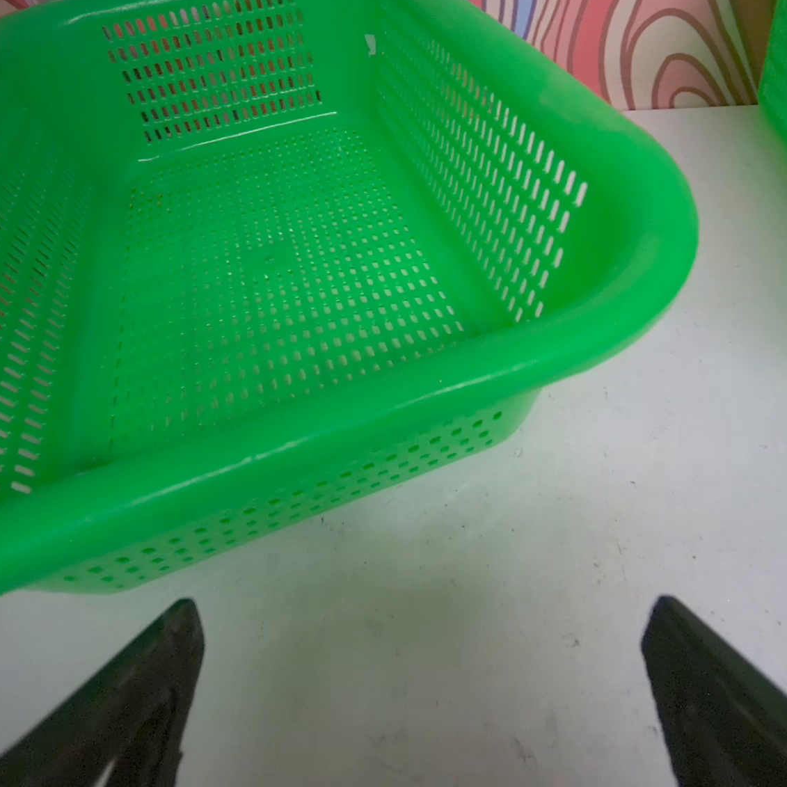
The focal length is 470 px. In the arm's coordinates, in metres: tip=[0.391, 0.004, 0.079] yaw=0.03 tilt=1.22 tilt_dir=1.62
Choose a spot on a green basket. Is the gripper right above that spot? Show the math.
Green basket: at (213, 252)
Spot straight below the gripper: (434, 693)
Error right in the image ≈ -0.126 m
Error up in the image ≈ 0.206 m
Image right, in the arm's axes = (cos(yaw), sin(yaw)) = (cos(0.03), sin(0.03)) = (1.000, 0.030)
Image up, in the arm's axes = (-sin(yaw), cos(yaw)) = (-0.030, 1.000)
Move = error right × image right + error up × image up = -0.126 × (1.000, 0.030) + 0.206 × (-0.030, 1.000) = (-0.132, 0.202) m
New position = tip + move = (0.391, 0.004) + (-0.132, 0.202) = (0.259, 0.206) m
Distance to move = √((-0.132)² + 0.202²) = 0.241 m
Lined up (within 0.02 m)? 0.241 ≥ 0.02, so no
